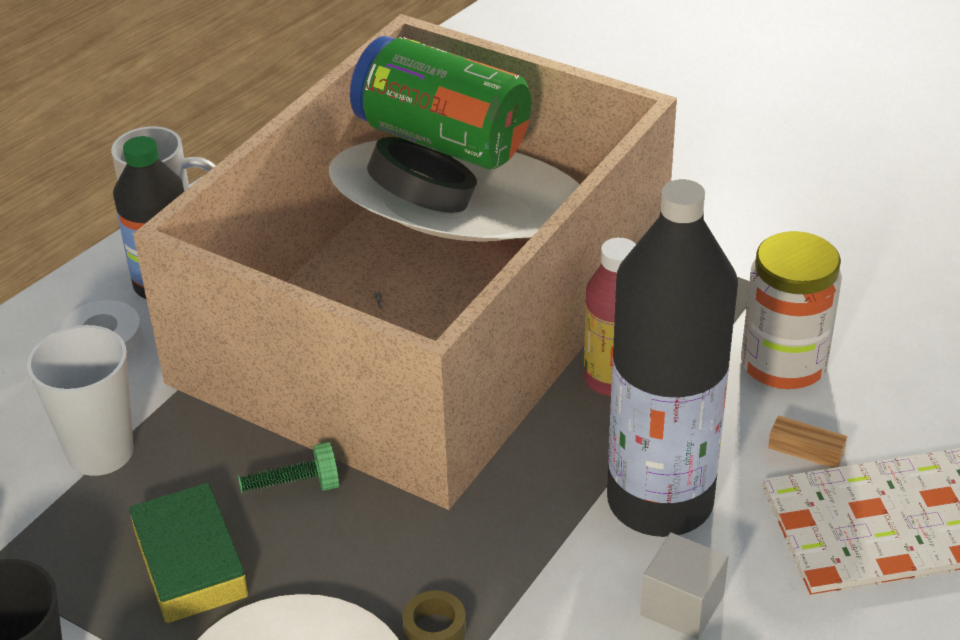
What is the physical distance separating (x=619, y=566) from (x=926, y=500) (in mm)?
258

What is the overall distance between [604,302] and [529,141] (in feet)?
0.913

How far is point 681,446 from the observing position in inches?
48.36

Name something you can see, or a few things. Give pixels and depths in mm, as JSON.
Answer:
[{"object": "jar", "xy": [441, 100], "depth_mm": 1437}, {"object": "block", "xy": [683, 585], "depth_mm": 1199}]

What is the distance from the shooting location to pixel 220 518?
1278 millimetres

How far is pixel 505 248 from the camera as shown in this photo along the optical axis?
1.573m

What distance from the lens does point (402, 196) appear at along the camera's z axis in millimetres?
1433

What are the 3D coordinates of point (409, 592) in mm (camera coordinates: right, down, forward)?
(-55, 212, 1259)

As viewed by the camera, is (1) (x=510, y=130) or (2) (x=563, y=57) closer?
(1) (x=510, y=130)

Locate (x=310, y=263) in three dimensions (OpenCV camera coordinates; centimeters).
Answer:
(-16.4, -5.5, 156.2)

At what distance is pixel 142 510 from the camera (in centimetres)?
128.6

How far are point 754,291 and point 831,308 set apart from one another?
66 millimetres

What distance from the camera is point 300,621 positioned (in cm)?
122.4

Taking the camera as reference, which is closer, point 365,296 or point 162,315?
point 162,315

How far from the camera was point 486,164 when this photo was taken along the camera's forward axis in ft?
4.764

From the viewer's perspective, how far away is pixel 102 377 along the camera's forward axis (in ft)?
4.479

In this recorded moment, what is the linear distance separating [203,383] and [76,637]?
264 mm
